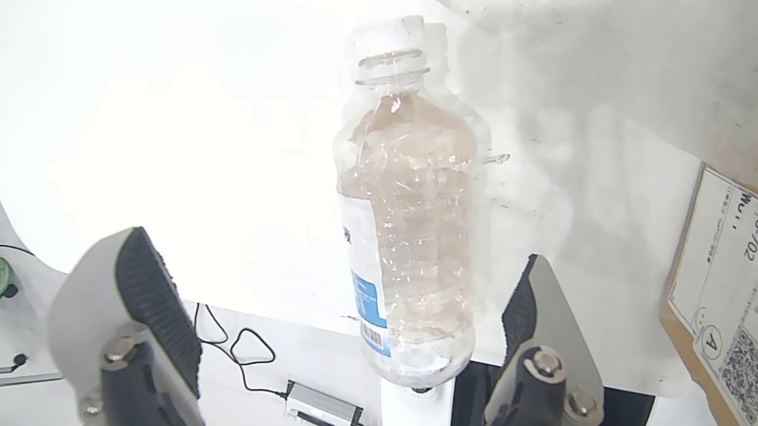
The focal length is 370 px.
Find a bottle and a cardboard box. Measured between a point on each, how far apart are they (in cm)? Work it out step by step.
Bottle: pixel (405, 150), depth: about 15.3 cm
Cardboard box: pixel (733, 254), depth: about 15.0 cm
Difference across the image: about 15.3 cm
Depth difference = 15.3 - 15.0 = 0.3 cm
Total distance = sqrt(difference across the image^2 + depth difference^2) = sqrt(15.3^2 + 0.3^2) = 15.3 cm
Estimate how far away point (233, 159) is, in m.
0.240
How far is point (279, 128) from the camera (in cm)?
22.0
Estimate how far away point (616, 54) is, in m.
0.156
